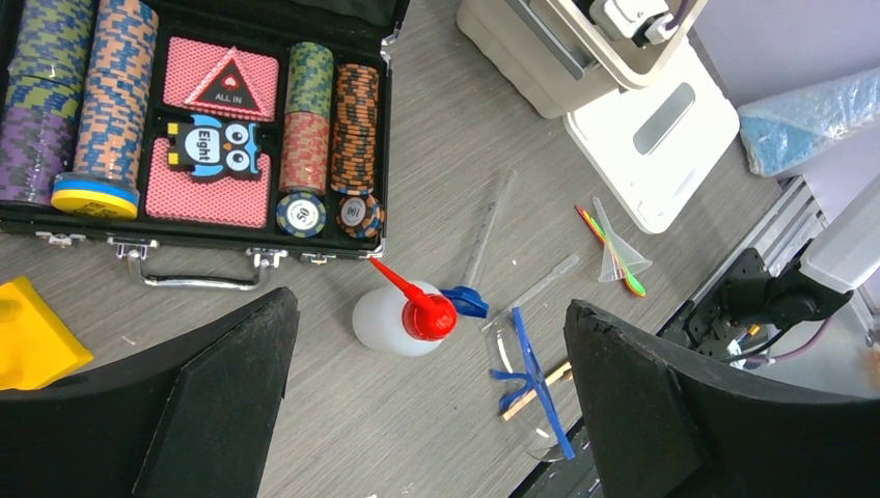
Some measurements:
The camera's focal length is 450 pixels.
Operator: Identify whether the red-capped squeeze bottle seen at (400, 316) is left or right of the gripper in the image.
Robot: left
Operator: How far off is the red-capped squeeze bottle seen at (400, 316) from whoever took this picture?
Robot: The depth is 32.7 cm.
